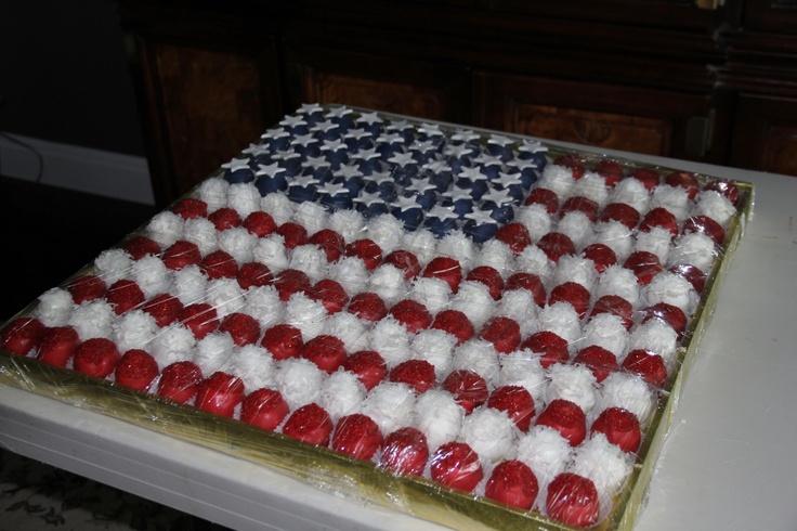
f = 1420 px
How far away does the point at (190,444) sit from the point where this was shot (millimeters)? about 1145 mm
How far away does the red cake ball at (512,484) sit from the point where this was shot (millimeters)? about 1047 mm
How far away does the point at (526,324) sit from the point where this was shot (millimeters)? about 1225 mm
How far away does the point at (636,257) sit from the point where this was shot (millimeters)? about 1301 mm
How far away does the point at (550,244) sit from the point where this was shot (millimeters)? about 1338 mm
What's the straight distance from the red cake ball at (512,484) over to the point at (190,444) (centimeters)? about 27 cm
